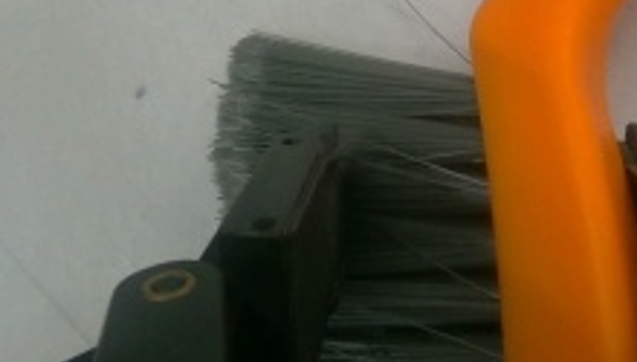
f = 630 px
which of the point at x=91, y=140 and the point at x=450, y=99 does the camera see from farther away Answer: the point at x=91, y=140
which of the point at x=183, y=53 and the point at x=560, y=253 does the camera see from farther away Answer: the point at x=183, y=53
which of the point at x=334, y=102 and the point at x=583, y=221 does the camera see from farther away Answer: the point at x=334, y=102
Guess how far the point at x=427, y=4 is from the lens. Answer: 13.0 cm
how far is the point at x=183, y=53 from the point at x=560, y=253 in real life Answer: 10.3 cm
